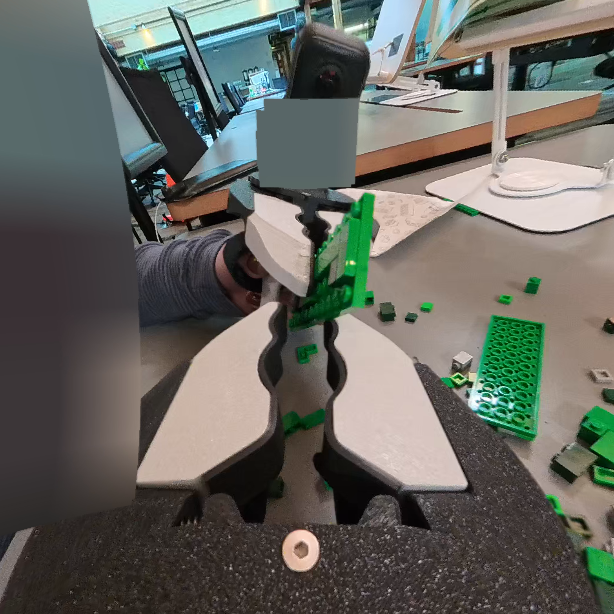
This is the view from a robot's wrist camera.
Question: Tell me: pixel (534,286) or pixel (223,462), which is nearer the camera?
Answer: Pixel (223,462) is in front.

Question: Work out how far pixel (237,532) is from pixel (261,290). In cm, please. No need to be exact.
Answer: About 15 centimetres apart.

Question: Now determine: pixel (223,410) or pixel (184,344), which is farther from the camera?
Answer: Pixel (184,344) is deeper.

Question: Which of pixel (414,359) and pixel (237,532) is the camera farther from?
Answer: Pixel (414,359) is the more distant one.

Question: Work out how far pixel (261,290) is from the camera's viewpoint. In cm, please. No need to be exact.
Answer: It's roughly 19 centimetres from the lens.

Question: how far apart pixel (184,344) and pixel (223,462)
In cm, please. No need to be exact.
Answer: They're about 25 centimetres apart.

